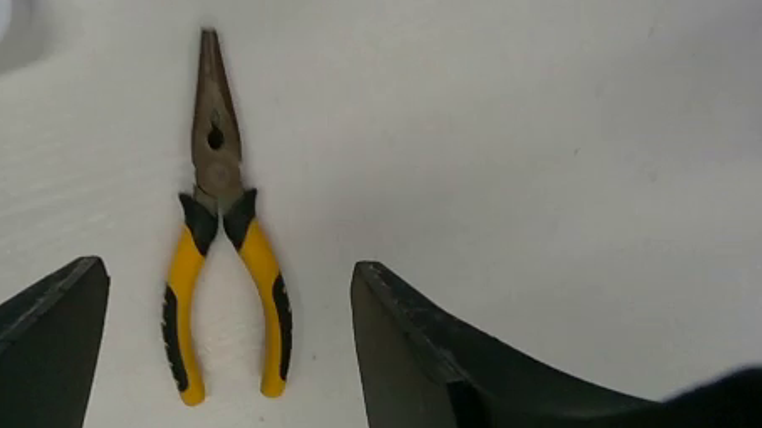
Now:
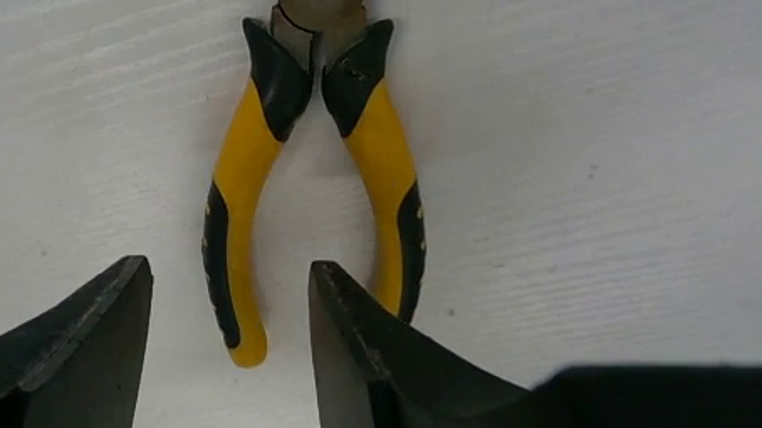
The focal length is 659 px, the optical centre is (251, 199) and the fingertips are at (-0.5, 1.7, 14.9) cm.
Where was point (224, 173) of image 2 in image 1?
[172, 278]
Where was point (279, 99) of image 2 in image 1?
[202, 231]
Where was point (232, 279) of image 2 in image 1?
[181, 343]
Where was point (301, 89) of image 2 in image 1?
[212, 226]
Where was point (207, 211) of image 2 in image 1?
[164, 303]
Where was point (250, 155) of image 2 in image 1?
[187, 265]
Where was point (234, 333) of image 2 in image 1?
[183, 380]
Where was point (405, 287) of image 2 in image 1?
[282, 338]
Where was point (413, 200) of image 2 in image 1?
[280, 282]
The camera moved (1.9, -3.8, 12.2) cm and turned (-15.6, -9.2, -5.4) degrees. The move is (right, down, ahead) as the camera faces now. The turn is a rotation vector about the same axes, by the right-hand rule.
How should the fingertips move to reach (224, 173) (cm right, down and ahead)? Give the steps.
Same point in image 1: (172, 278)
Lens distortion: small
With the camera's turn undone = (172, 278) rotated by (15.6, 9.2, 5.4) degrees = (280, 95)
Shift in y = 95 − 173 = -78 px
Pixels from centre = 95 − 199 = -104 px
Depth = (focal length × move down − pixels from centre × move ahead) / shift = (659 × (-3.8) − (-104) × 12.2) / (-78) = (-2504.2 − (-1268.8)) / (-78) = -1235.4 / (-78) = 15.8 cm
Right of the camera = (x − centre x) × depth / focal length = (224 − 251) × 15.8 / 659 = -0.6 cm
Down from the camera = (y − centre y) × depth / focal length = (173 − 199) × 15.8 / 659 = -0.6 cm
From the fingertips = (right, down, depth) − fingertips = (-0.6, -0.6, 15.8) − (-0.5, 1.7, 14.9) = (-0.1, -2.3, 0.9) cm
Is that point where the fingertips would close? no
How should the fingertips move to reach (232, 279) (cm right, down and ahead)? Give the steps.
Same point in image 1: (181, 343)
Lens distortion: small
With the camera's turn undone = (181, 343) rotated by (15.6, 9.2, 5.4) degrees = (283, 159)
Shift in y = 159 − 279 = -120 px
Pixels from centre = 159 − 199 = -40 px
Depth = (focal length × move down − pixels from centre × move ahead) / shift = (659 × (-3.8) − (-40) × 12.2) / (-120) = (-2504.2 − (-488)) / (-120) = -2016.2 / (-120) = 16.8 cm
Right of the camera = (x − centre x) × depth / focal length = (232 − 251) × 16.8 / 659 = -0.5 cm
Down from the camera = (y − centre y) × depth / focal length = (279 − 199) × 16.8 / 659 = 2.0 cm
From the fingertips = (right, down, depth) − fingertips = (-0.5, 2.0, 16.8) − (-0.5, 1.7, 14.9) = (0.0, 0.3, 1.9) cm
Is that point where the fingertips would close? maybe
